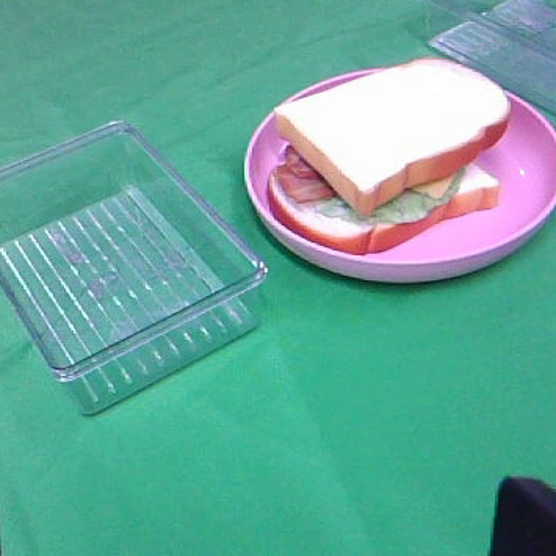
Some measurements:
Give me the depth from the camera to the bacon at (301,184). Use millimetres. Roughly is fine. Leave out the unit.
506
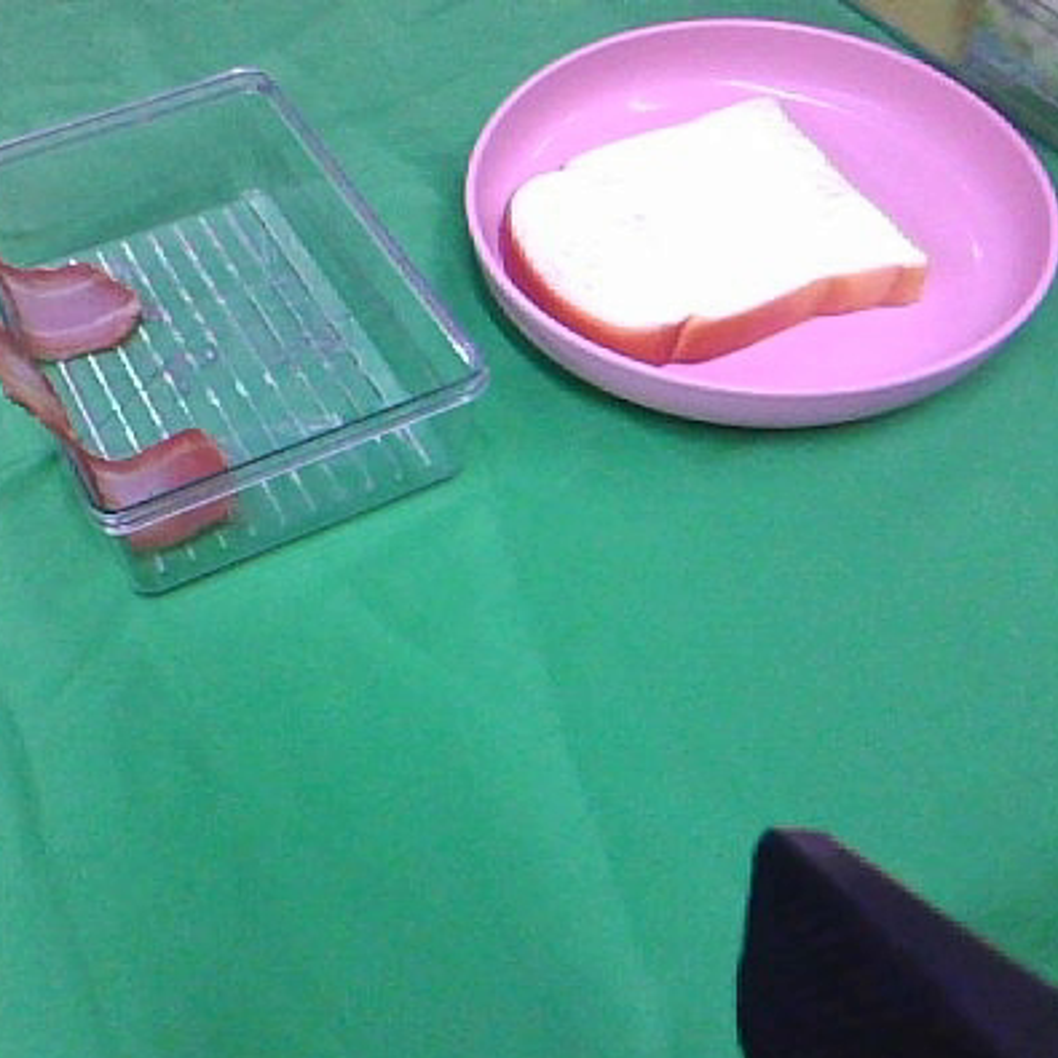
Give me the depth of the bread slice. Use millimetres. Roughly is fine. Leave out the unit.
475
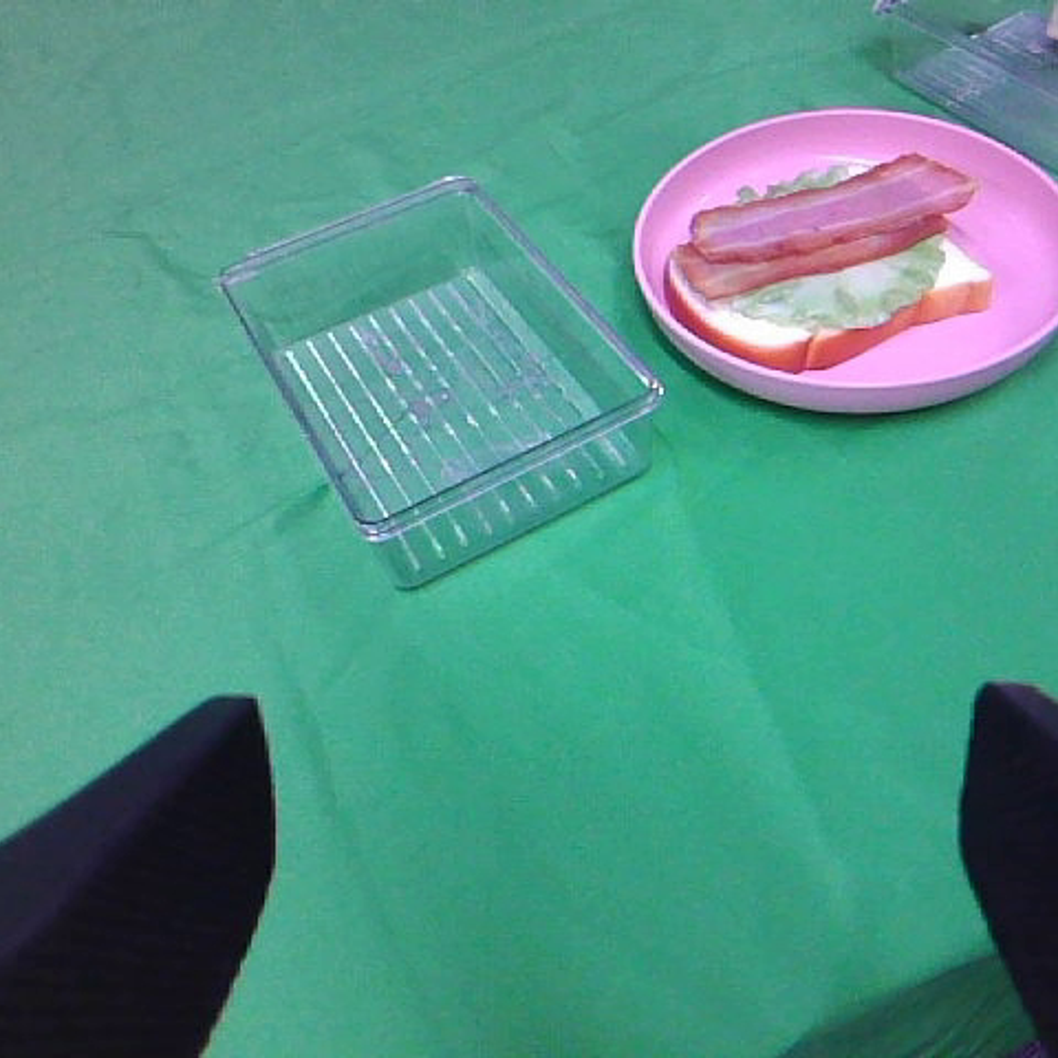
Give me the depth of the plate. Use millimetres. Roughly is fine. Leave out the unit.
539
